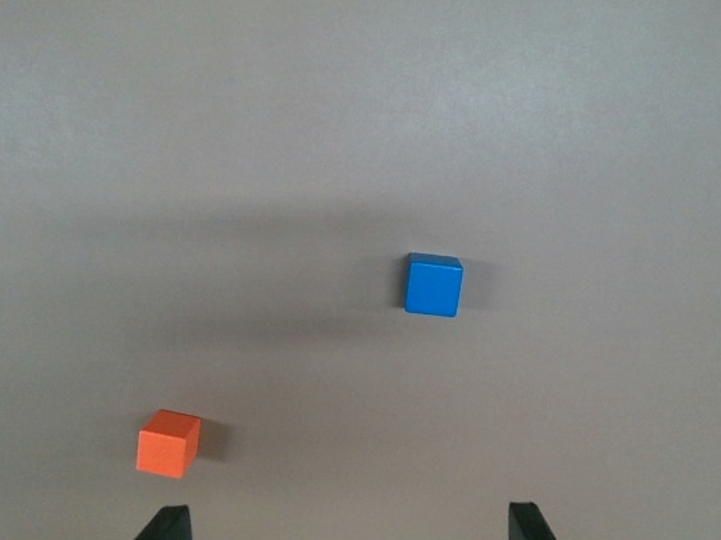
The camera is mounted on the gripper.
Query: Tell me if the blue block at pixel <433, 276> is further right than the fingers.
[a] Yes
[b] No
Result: [a]
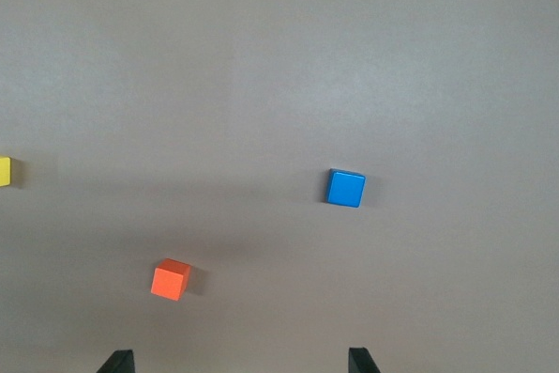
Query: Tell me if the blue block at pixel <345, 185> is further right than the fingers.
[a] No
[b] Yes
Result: [b]
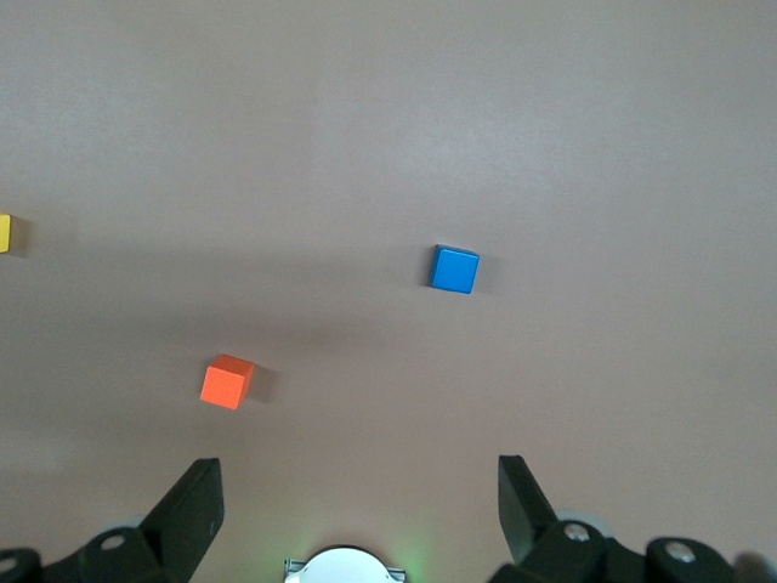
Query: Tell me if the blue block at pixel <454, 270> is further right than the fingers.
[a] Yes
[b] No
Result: [a]
